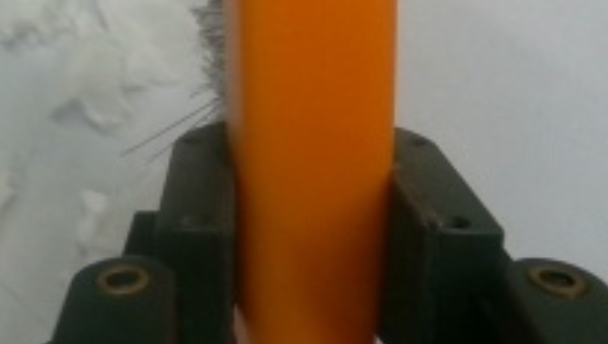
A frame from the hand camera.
The range from the camera to the spot at (x=57, y=167) is 22 centimetres.
Looking at the spot at (x=544, y=34) and the spot at (x=194, y=179), the one further back is the spot at (x=544, y=34).
Of the spot at (x=464, y=194) and the spot at (x=37, y=25), nearest the camera position is the spot at (x=464, y=194).
In this image, the depth of the spot at (x=452, y=232) is roughly 8 centimetres.
The spot at (x=306, y=223) has a depth from the camera of 9 centimetres.
